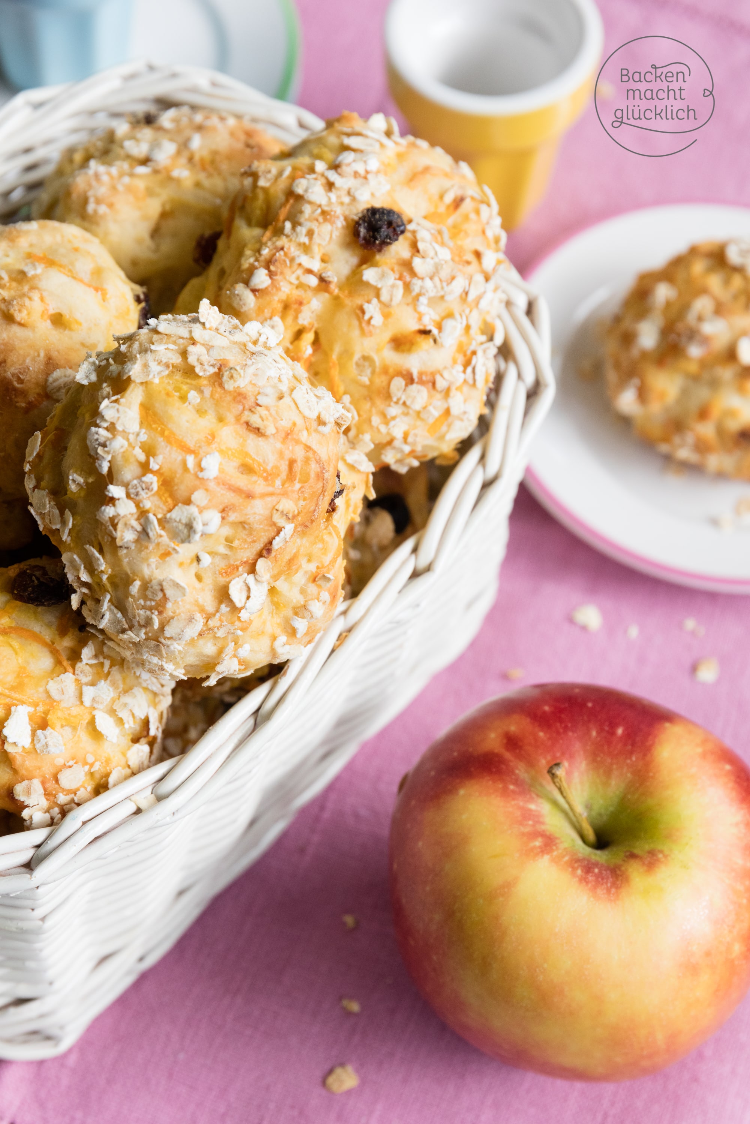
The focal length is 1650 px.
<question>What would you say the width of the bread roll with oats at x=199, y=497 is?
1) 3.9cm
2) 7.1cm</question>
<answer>2)</answer>
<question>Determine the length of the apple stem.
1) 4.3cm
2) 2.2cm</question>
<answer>2)</answer>
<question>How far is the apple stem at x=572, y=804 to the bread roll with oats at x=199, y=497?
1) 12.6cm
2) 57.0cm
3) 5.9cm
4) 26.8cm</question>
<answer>1)</answer>
